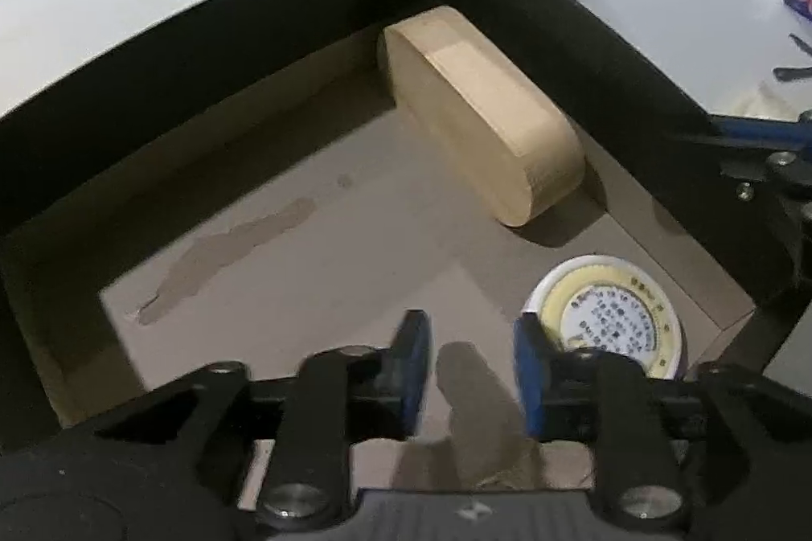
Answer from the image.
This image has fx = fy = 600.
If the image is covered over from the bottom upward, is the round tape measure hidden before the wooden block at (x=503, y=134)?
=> Yes.
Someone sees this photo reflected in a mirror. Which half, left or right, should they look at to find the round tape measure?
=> Left.
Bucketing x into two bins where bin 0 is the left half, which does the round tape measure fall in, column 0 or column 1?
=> Column 1.
